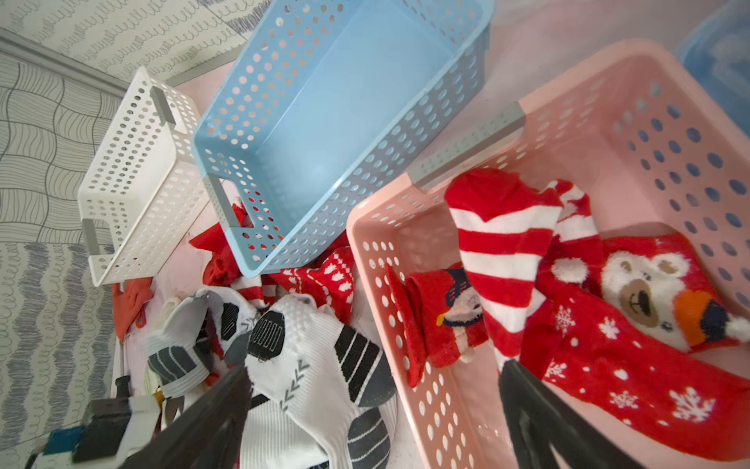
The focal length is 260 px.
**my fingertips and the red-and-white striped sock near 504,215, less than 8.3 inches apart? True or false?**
true

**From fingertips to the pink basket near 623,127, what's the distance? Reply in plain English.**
The Euclidean distance from the gripper fingertips to the pink basket near 623,127 is 8.9 inches.

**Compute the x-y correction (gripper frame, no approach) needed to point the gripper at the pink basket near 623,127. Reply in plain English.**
The in-plane displacement from the gripper axis to the pink basket near 623,127 amounts to 6.8 inches to the right and 2.6 inches up.

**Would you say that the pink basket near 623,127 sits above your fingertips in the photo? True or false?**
True.

